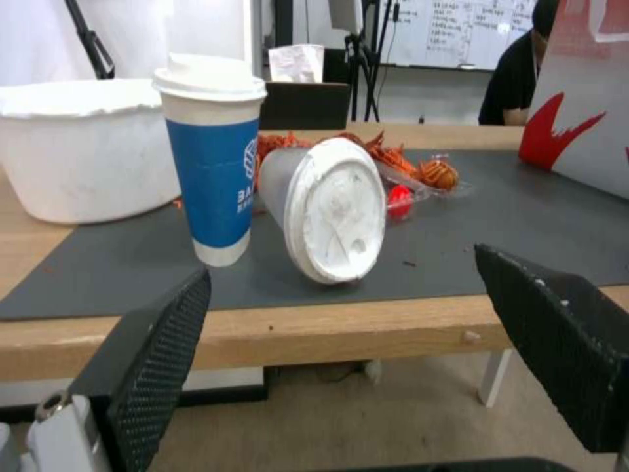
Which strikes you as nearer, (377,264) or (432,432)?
(377,264)

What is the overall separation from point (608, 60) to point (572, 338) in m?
0.538

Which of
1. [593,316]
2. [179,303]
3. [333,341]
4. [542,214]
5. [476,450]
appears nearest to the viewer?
[593,316]

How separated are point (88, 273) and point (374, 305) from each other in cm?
23.8

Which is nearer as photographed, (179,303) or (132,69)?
(179,303)

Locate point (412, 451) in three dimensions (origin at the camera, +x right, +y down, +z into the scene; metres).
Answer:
(0.323, 0.517, 1.027)

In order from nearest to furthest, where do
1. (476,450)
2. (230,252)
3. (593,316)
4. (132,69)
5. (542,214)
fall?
(593,316) < (230,252) < (542,214) < (132,69) < (476,450)

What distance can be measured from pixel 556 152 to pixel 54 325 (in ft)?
2.180

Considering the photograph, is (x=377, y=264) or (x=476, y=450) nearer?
(x=377, y=264)

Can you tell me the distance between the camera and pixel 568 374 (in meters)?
0.075

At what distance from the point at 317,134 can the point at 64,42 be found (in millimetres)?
575

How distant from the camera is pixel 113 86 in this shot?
44.6 centimetres

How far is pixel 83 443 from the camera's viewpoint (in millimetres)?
62

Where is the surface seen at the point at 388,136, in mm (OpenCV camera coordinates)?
(167, -173, 706)

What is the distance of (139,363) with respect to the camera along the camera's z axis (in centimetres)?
7.6

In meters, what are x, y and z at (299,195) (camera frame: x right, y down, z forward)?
(-0.010, -0.023, 0.215)

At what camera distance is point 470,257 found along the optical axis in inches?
11.69

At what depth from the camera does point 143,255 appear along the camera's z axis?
0.289m

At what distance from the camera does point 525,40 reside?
180.3cm

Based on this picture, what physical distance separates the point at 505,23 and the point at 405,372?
247.0 centimetres

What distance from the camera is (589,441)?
71 millimetres

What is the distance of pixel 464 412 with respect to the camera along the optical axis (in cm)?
114.0

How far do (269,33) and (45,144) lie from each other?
0.763m
